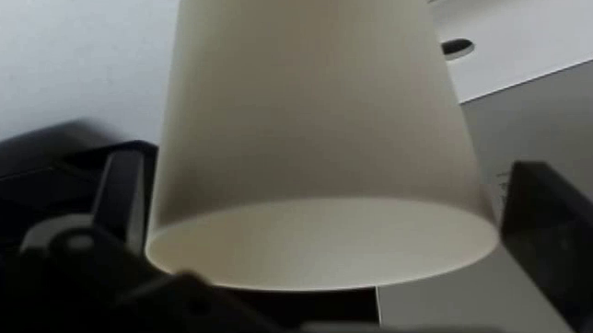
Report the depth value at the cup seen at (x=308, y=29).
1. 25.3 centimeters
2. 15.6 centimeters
2
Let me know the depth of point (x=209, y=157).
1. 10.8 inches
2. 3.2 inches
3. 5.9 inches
3
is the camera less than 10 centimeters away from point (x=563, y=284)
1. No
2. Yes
1
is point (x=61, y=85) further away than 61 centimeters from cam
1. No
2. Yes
1
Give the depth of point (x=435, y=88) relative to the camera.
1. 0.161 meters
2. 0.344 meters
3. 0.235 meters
1
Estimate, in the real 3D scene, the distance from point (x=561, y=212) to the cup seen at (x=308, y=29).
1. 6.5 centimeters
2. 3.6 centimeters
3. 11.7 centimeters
1
